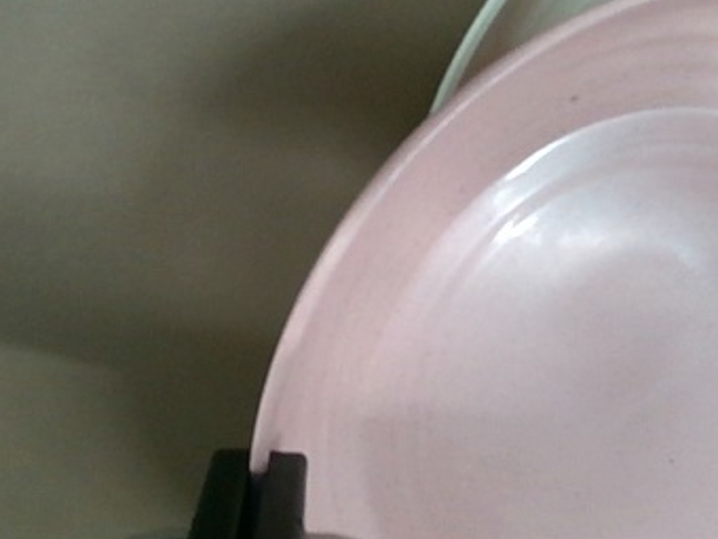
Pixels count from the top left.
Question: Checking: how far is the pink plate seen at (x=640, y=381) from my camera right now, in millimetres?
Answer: Approx. 187mm

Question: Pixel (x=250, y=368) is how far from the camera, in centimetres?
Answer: Approx. 22.0cm

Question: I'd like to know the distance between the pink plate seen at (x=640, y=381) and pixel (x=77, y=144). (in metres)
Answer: Approx. 0.140m

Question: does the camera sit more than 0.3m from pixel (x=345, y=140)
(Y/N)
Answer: N

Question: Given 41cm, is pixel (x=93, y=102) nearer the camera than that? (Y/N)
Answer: Y

